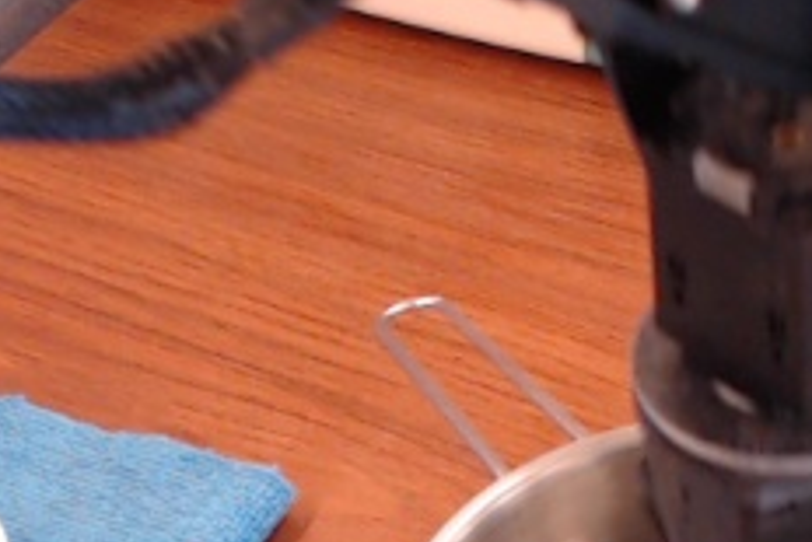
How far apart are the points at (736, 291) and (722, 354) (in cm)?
1.2
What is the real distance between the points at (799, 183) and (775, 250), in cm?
0.8
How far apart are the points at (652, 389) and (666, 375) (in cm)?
0.3
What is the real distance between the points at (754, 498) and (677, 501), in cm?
4.9
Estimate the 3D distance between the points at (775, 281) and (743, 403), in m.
0.023
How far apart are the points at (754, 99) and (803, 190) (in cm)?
1.7
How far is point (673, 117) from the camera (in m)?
0.242
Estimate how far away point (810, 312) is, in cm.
23.8
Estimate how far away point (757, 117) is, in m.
0.241
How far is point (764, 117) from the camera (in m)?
0.241
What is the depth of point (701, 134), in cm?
23.9
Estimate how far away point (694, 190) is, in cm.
24.0
